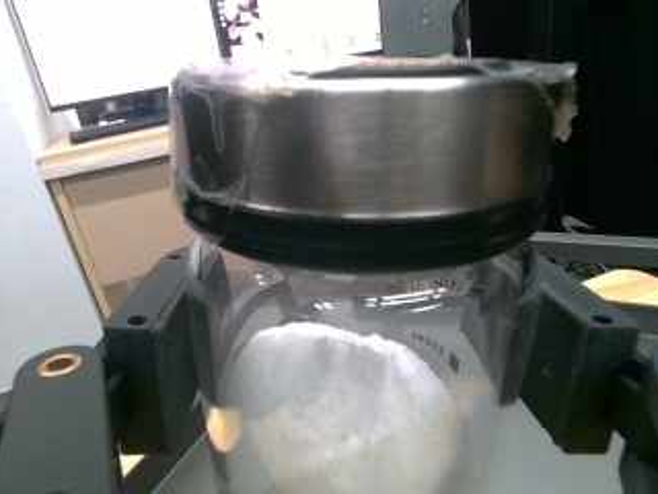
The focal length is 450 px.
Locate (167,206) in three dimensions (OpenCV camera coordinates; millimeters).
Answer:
(-443, -110, 1199)

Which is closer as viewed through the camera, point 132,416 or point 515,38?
point 132,416

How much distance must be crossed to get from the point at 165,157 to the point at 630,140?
1.305 m

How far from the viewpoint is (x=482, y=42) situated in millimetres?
1412

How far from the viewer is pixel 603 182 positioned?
1.416 m

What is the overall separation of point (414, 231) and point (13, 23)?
1342 mm

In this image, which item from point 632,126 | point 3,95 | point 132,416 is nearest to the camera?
point 132,416

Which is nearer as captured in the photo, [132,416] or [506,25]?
[132,416]

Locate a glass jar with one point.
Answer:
(348,402)

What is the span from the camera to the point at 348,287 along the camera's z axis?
60 millimetres

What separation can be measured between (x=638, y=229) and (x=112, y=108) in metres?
1.614

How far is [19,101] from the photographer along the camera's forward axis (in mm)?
1006

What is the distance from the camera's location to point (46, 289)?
113.4 centimetres

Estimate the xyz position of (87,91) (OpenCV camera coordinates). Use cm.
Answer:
(-68.6, -44.1, 122.1)

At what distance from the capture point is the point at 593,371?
7.6 cm

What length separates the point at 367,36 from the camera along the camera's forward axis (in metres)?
1.504

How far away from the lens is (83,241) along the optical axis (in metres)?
1.135

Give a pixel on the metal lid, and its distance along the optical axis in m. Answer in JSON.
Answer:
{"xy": [367, 155], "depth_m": 0.052}

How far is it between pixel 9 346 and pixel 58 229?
36.8 cm
